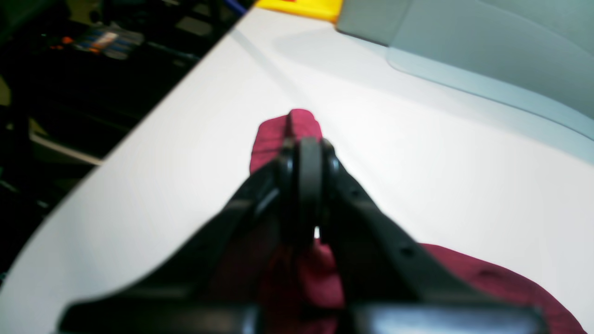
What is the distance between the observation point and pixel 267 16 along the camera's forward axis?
47.8 cm

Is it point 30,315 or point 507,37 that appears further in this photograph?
point 507,37

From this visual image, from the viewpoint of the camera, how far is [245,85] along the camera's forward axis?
1.182 feet

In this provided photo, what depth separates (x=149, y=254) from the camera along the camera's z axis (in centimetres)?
22.1

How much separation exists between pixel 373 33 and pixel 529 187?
0.340 m

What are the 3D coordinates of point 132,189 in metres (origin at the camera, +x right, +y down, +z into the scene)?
(-0.170, 0.019, 0.253)

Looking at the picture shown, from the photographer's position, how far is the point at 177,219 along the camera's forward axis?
241 millimetres

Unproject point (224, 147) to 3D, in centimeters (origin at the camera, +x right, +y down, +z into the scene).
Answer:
(-9.0, -2.6, 29.5)

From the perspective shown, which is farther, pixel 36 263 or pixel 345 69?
pixel 345 69

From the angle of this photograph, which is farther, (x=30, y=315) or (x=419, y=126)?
(x=419, y=126)

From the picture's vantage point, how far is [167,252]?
8.78 inches

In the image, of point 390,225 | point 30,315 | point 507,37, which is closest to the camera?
point 390,225

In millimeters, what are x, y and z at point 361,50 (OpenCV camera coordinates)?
(105, -212, 446)

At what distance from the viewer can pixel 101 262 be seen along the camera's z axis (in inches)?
8.38

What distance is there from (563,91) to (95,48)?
3.418 ft

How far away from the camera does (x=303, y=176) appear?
9.9cm

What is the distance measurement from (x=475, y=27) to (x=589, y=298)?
0.379 meters

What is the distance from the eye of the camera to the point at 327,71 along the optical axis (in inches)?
15.78

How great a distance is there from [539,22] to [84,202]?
24.12 inches

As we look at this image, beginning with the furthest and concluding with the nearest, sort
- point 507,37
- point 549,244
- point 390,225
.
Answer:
point 507,37 → point 549,244 → point 390,225

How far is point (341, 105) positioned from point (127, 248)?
29.8 cm

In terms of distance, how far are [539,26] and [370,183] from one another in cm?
35.5

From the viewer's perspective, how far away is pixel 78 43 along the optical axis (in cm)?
67.1
